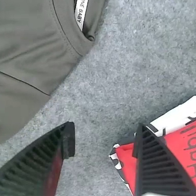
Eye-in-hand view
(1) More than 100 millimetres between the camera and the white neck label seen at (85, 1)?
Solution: Yes.
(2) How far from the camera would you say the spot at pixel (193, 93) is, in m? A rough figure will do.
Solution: Estimated at 0.27 metres.
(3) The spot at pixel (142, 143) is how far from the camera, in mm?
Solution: Somewhere near 114 millimetres.
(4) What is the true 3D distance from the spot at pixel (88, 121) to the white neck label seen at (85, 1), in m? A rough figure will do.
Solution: Just about 0.12 metres.
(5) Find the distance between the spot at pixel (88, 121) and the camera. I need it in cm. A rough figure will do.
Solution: Roughly 26 centimetres from the viewpoint.
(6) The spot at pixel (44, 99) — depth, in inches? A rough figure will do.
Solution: I'd estimate 9 inches.
